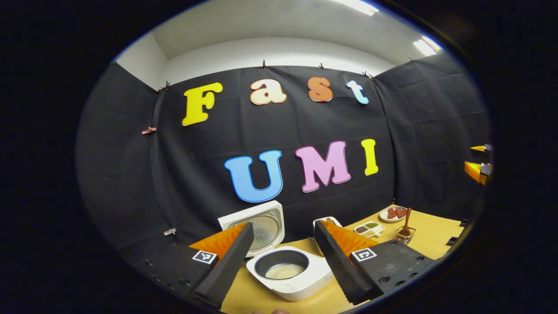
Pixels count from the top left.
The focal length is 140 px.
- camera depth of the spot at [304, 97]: 83.7 cm
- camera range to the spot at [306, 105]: 83.5 cm
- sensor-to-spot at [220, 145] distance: 74.5 cm
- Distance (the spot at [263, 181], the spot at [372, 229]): 72.9 cm
